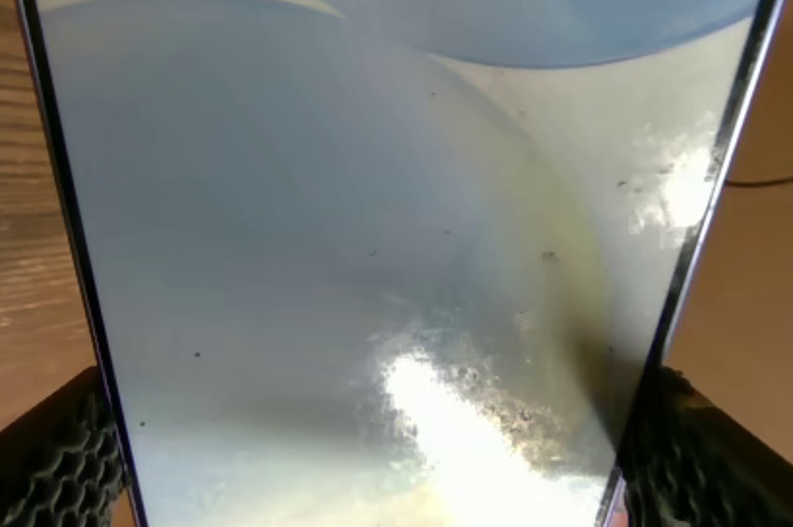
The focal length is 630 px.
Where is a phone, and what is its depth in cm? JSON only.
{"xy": [398, 43], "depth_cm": 6.9}
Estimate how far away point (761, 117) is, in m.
0.807
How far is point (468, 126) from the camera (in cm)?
7.3
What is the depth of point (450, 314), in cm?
8.5
